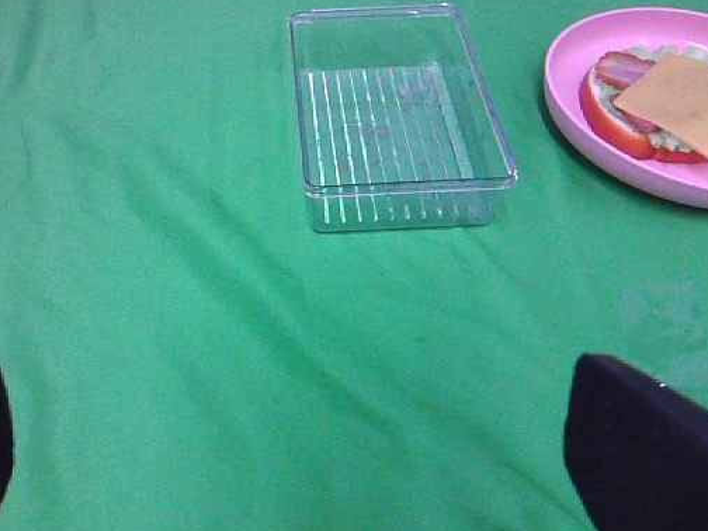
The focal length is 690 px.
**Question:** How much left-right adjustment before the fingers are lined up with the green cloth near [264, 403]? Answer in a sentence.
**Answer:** I need to move sideways to line up with the green cloth, and the move is 1.0 centimeters left.

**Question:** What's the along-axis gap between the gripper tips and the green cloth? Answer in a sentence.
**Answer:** The forward offset of the green cloth from the gripper's fingertips along the gripper's axis is 22.2 centimeters.

